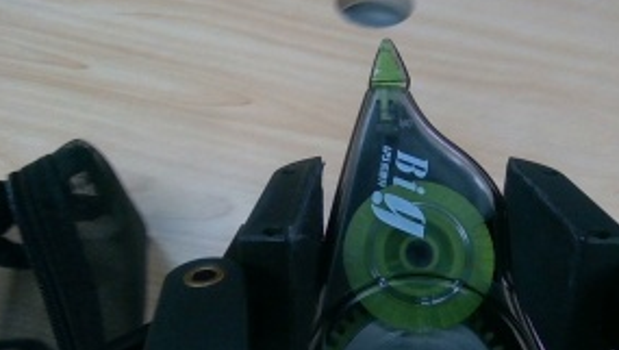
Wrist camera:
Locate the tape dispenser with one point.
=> (x=411, y=275)
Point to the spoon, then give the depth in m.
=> I don't see the spoon anywhere in the frame.
